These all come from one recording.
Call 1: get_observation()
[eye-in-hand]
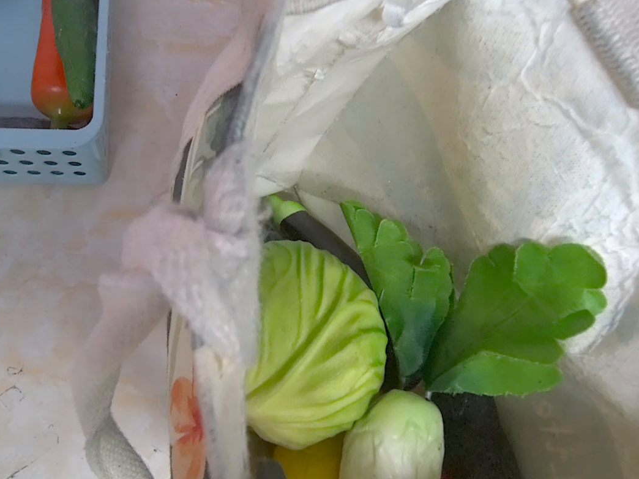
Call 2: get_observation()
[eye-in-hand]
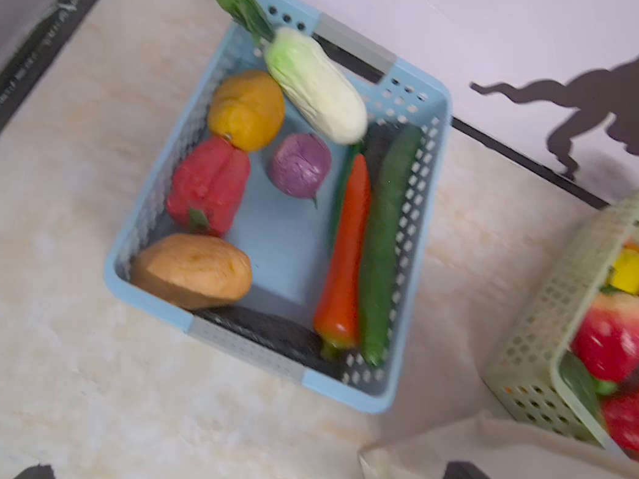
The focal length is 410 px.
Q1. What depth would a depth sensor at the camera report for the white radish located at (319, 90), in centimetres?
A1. 38.5 cm

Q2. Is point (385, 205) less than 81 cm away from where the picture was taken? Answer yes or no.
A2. Yes

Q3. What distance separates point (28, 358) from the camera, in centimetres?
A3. 26.5 cm

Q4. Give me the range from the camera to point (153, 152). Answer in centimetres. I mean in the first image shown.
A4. 30.4 cm

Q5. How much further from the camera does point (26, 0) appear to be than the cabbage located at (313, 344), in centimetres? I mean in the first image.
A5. 10.3 cm

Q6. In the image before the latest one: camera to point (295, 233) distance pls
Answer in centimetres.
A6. 28.9 cm

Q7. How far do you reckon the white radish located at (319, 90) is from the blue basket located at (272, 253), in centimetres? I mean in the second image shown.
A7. 14.5 cm

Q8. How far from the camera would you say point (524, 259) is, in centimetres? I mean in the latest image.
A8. 50.7 cm

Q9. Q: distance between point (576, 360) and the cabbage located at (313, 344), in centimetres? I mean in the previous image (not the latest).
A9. 11.4 cm

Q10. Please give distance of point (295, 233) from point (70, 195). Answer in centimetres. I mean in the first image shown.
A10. 16.7 cm

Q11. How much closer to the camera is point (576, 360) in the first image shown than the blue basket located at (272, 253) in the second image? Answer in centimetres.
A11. 17.2 cm

